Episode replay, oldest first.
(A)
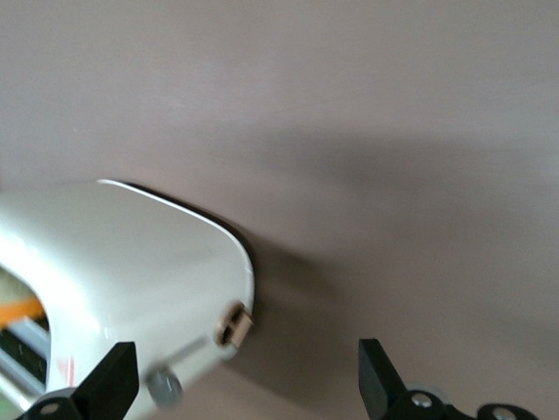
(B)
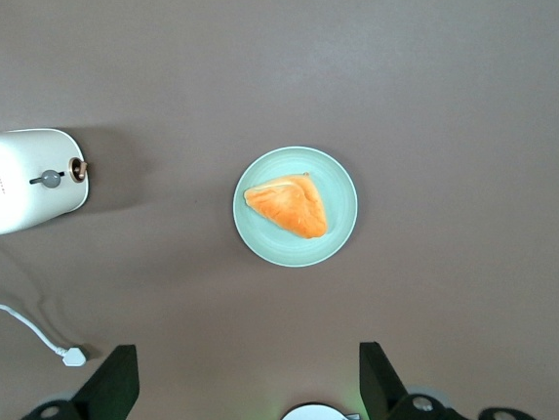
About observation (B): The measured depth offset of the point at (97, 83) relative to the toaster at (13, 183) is 12 cm.
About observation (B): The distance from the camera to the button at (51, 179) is 48 cm.
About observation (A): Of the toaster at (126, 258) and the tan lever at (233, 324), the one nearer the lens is the toaster.
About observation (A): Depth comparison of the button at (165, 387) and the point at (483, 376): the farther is the point at (483, 376).
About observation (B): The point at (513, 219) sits 63 cm from the camera.
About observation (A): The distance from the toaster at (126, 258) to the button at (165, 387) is 9 cm.
